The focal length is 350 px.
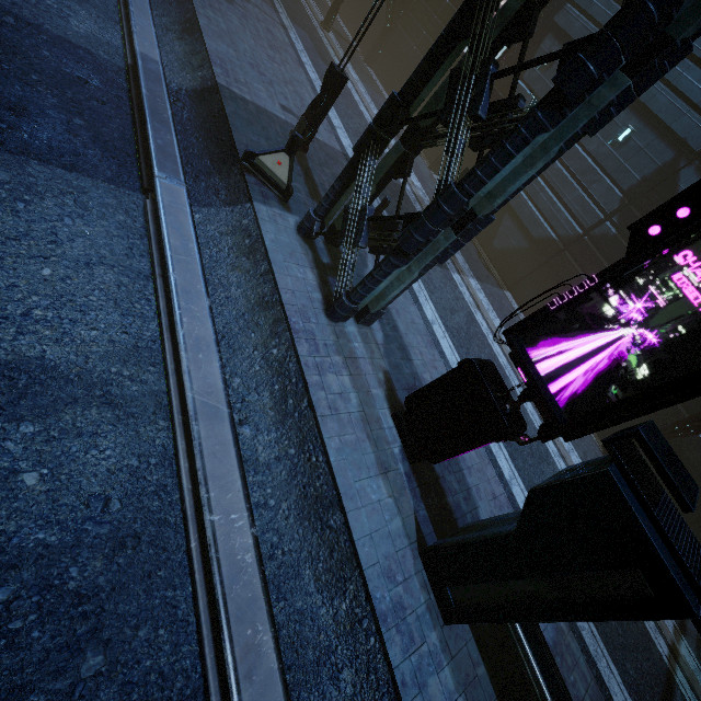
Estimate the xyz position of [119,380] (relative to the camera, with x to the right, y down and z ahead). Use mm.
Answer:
(-3703, 484, 5629)

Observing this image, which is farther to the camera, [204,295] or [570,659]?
[570,659]

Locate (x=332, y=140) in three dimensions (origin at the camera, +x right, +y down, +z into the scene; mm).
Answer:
(-714, -8289, 13852)

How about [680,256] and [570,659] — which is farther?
[570,659]

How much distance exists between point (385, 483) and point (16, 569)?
5083 millimetres

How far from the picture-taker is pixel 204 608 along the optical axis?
4645 mm

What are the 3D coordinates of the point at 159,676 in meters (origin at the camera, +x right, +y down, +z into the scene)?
(-2.30, 3.92, 4.22)

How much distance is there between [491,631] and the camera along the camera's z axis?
20.5 ft

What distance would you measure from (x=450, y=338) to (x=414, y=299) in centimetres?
173

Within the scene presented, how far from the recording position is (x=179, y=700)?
13.8 ft

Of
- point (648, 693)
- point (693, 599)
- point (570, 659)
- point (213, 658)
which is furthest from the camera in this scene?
point (648, 693)

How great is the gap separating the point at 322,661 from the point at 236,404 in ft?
13.6

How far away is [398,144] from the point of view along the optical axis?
7.73 meters

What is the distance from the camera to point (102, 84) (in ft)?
29.3

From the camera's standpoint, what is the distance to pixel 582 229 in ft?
53.3

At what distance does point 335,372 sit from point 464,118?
5.01 meters

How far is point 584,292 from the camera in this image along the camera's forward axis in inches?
202

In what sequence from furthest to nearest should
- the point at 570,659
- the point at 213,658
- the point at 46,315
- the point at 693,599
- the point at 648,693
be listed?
the point at 648,693, the point at 570,659, the point at 46,315, the point at 213,658, the point at 693,599

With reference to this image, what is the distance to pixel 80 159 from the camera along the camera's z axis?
735 centimetres

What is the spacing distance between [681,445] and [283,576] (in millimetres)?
15831

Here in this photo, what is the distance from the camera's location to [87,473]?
477 cm

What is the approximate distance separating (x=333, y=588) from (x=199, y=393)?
3.68 metres

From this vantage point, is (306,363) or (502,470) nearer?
(306,363)
